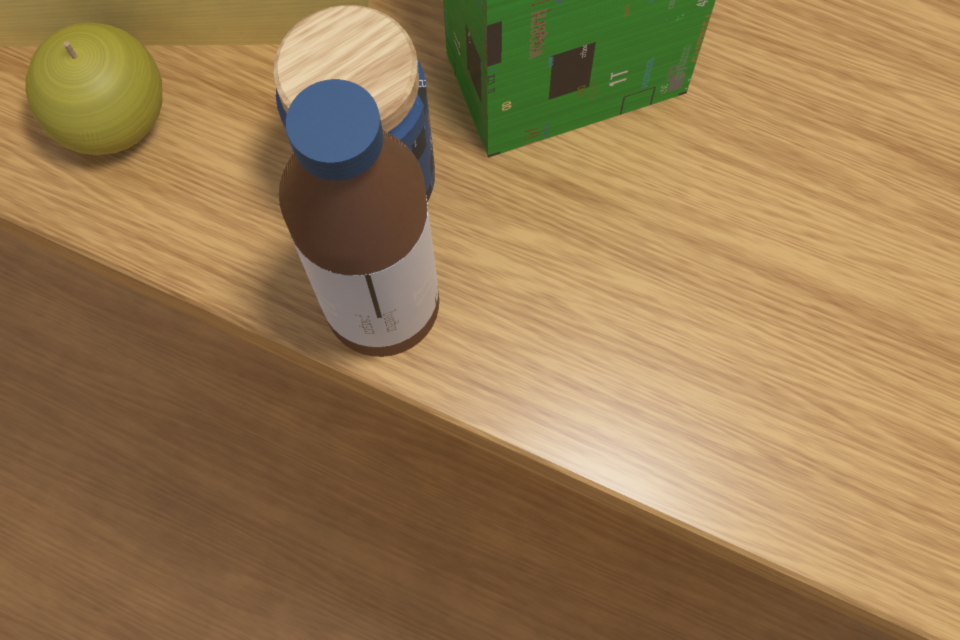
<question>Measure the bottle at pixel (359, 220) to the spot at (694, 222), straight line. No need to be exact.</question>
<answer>Around 20cm.</answer>
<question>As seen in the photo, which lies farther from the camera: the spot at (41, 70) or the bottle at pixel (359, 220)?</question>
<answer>That would be the spot at (41, 70).</answer>
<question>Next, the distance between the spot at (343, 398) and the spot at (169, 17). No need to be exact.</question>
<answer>~85cm</answer>
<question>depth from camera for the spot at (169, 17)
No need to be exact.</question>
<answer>The depth is 54cm.</answer>
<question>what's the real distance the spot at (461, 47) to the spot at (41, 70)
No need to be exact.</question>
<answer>It's about 19cm.</answer>
